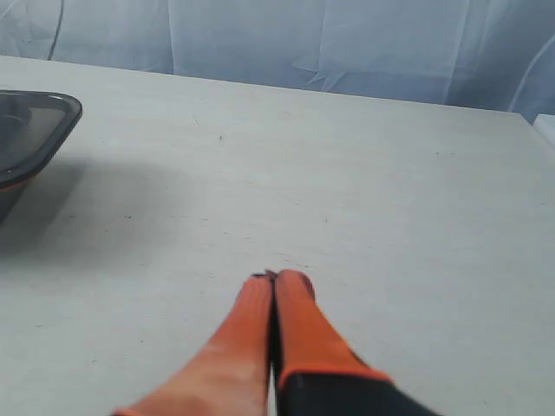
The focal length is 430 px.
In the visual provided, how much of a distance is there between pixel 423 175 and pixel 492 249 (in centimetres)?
12.4

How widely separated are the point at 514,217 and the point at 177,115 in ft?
1.350

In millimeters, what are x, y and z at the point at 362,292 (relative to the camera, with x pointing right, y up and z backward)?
(70, -82, -345)

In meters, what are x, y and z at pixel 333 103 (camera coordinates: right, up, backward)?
(0.086, 0.131, -0.644)

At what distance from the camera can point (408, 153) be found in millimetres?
540

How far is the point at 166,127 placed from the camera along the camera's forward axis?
0.525 meters

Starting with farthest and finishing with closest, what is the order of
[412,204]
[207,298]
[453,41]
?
[453,41]
[412,204]
[207,298]

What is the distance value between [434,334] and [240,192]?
21.9 centimetres

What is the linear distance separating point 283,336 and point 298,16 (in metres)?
0.634

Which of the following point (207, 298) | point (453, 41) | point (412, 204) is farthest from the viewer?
point (453, 41)

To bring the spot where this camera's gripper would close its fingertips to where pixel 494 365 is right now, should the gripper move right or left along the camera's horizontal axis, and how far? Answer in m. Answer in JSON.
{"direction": "right", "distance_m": 0.155}

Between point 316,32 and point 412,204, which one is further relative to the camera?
point 316,32

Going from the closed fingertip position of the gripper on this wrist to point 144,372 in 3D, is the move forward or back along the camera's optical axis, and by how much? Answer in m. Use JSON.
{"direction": "forward", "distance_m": 0.152}

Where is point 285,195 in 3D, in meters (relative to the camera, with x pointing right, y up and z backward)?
(0.010, -0.005, -0.442)

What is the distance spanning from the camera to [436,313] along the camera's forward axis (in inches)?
13.24

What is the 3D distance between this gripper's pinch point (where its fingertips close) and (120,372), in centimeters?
19.7

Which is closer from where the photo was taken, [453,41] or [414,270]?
[414,270]

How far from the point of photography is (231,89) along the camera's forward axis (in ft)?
2.109

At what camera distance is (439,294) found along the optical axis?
35.3cm

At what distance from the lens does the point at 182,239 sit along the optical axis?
0.370m

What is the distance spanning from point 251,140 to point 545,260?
0.333 m

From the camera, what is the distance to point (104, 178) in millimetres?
424

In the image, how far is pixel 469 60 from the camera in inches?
25.75

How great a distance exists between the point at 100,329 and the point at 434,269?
272 millimetres

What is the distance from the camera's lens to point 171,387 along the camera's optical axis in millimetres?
66

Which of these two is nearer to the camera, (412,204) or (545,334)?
(545,334)

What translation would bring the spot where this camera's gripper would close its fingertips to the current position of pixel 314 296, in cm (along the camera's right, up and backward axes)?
(3.0, -5.1, -21.3)
